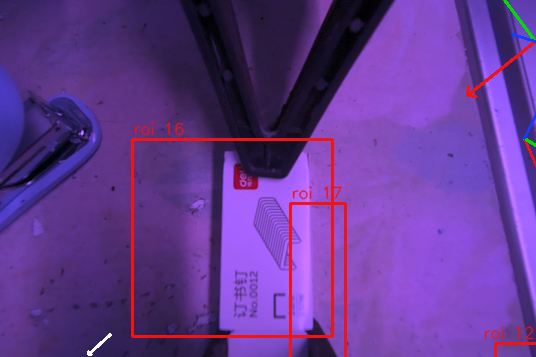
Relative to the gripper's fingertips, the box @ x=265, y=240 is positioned 1 mm right, 30 mm up and 10 mm forward.
